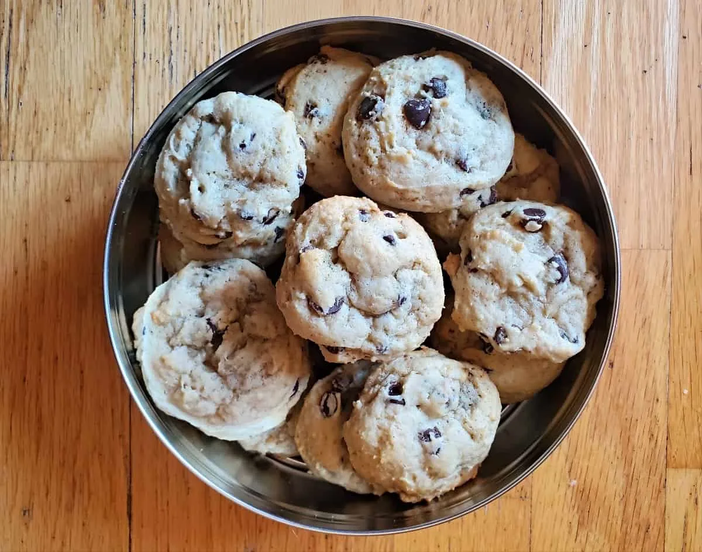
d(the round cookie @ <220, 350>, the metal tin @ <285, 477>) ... 7.2cm
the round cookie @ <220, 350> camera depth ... 38.0cm
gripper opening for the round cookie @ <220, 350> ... 7.0cm
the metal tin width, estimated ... 20.6cm
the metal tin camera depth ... 41.7cm
